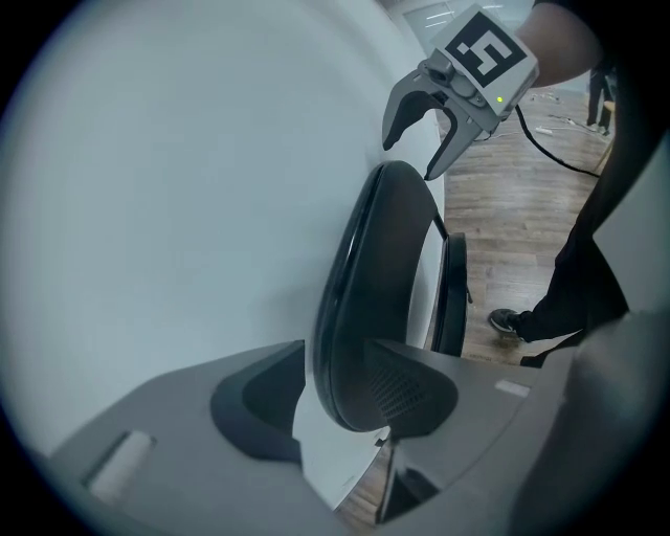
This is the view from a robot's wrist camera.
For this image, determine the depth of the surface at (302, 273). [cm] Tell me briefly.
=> Roughly 15.4 centimeters.
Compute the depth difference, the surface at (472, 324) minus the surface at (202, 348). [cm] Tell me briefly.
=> Close to 56.9 centimeters.
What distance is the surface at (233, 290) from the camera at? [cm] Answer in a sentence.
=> It's roughly 11.0 centimeters from the lens.
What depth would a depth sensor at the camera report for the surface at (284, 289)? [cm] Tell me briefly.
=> Estimated at 14.1 centimeters.
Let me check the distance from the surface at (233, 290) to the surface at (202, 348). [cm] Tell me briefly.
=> approx 5.2 centimeters
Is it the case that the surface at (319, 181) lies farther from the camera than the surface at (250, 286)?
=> Yes.
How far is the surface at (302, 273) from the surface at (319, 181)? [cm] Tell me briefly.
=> Straight line: 10.2 centimeters.
